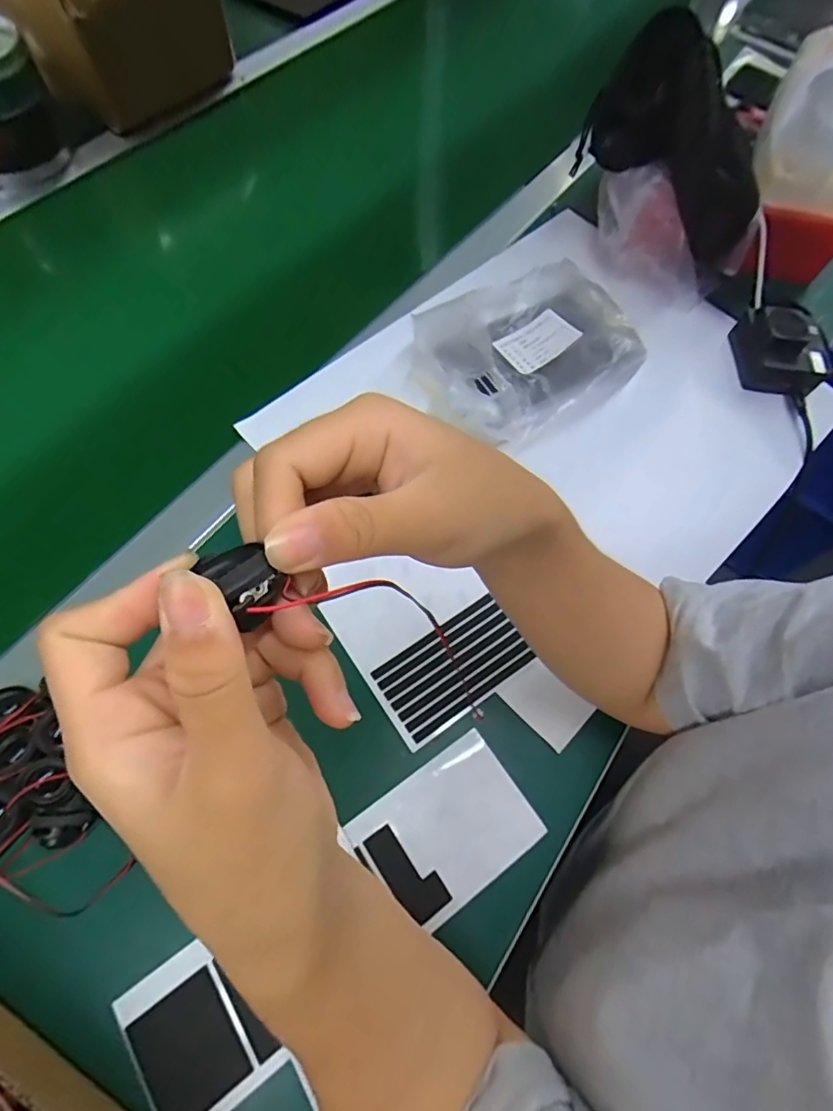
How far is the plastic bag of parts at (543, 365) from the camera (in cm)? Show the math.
Endpoints: (427, 399), (624, 314)
Real size ≈ 19.6 cm
Size in the image = sqrt((624 - 427)^2 + (399 - 314)^2) = 215 px
Focal length ≈ 520 px
Depth = focal length * real size / size in the image = 520 * 19.6 / 215 = 47.4 cm
